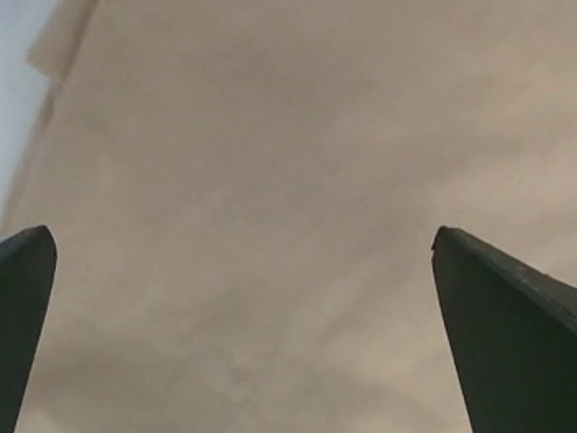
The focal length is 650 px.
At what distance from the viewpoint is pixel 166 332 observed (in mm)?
233

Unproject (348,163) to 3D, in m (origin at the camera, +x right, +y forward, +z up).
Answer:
(0.020, 0.227, 0.018)

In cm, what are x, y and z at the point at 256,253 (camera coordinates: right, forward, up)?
(-1.3, 23.3, -1.4)

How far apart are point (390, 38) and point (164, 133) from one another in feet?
0.28

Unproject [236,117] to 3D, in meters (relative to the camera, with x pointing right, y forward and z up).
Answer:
(-0.019, 0.222, 0.034)

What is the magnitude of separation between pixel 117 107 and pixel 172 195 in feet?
0.12

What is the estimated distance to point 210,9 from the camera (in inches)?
8.41

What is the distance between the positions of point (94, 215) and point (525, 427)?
16.0cm

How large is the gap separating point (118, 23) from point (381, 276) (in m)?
0.13

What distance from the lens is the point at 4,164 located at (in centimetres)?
22.6

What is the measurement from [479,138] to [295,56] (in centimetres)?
7.0

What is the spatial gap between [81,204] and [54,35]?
58 millimetres

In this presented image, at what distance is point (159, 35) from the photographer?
213 millimetres

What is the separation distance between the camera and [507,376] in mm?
113

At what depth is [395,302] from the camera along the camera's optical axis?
239 millimetres

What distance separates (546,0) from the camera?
0.708ft

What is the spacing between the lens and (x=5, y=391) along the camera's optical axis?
12.0 centimetres

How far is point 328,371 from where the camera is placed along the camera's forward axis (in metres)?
0.24
